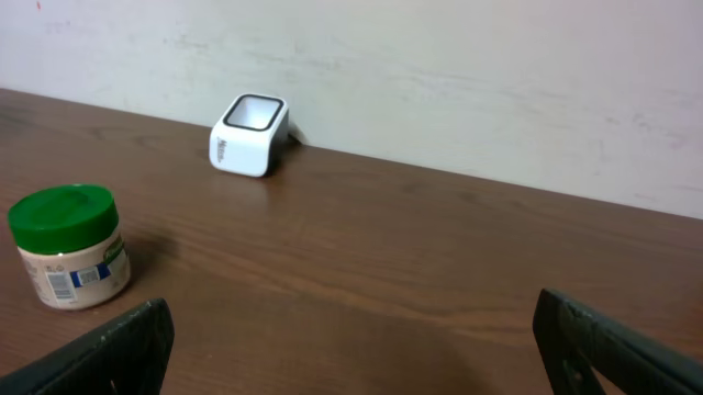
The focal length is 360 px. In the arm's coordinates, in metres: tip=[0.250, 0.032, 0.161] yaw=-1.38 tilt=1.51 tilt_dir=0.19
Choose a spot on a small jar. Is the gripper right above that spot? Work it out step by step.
Small jar: pixel (67, 246)
Going straight down, the gripper lands: below the picture
Gap right in the picture ~ -0.195 m
Gap up in the picture ~ 0.140 m
Picture right, in the arm's axes = (cos(yaw), sin(yaw)) = (cos(-1.38), sin(-1.38)) = (0.190, -0.982)
Picture up, in the arm's axes = (-sin(yaw), cos(yaw)) = (0.982, 0.190)
Move = gap right * picture right + gap up * picture up = -0.195 * (0.190, -0.982) + 0.140 * (0.982, 0.190) = (0.100, 0.218) m
Target = tip + move = (0.250, 0.032) + (0.100, 0.218) = (0.350, 0.250) m
Distance to move = sqrt(0.100**2 + 0.218**2) = 0.240 m
Lined up (within 0.02 m)? 0.240 >= 0.02, so no
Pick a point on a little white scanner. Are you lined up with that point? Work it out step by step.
Little white scanner: pixel (247, 136)
Going straight down, the gripper lands: below the picture
Gap right in the picture ~ -0.132 m
Gap up in the picture ~ 0.399 m
Picture right, in the arm's axes = (cos(yaw), sin(yaw)) = (cos(-1.38), sin(-1.38)) = (0.190, -0.982)
Picture up, in the arm's axes = (-sin(yaw), cos(yaw)) = (0.982, 0.190)
Move = gap right * picture right + gap up * picture up = -0.132 * (0.190, -0.982) + 0.399 * (0.982, 0.190) = (0.367, 0.205) m
Target = tip + move = (0.250, 0.032) + (0.367, 0.205) = (0.617, 0.237) m
Distance to move = sqrt(0.367**2 + 0.205**2) = 0.420 m
Lined up (within 0.02 m)? 0.420 >= 0.02, so no
